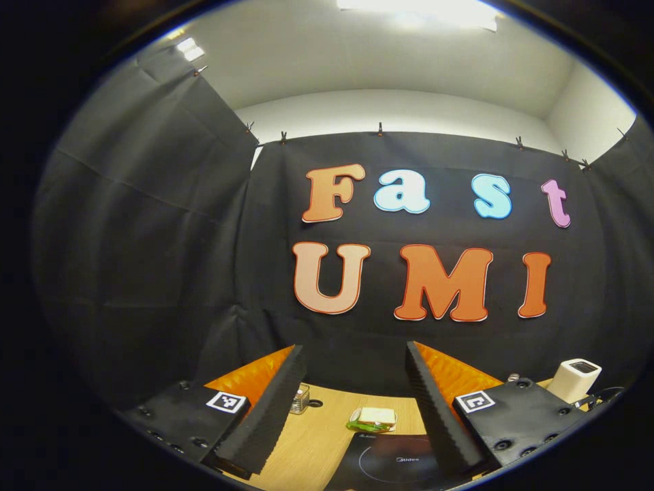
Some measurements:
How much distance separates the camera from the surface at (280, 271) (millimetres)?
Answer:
The surface at (280, 271) sits 891 mm from the camera.
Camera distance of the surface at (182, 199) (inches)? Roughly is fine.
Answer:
The distance between the lens and the surface at (182, 199) is 26 in.
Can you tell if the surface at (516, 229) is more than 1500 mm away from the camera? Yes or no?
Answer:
no
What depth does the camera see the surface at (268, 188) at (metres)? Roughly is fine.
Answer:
The depth of the surface at (268, 188) is 1.00 m.
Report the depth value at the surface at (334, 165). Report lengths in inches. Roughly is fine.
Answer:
The estimated depth of the surface at (334, 165) from the camera is 37 in.
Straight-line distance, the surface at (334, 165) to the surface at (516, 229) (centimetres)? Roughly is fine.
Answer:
The real-world distance between the surface at (334, 165) and the surface at (516, 229) is approximately 85 cm.
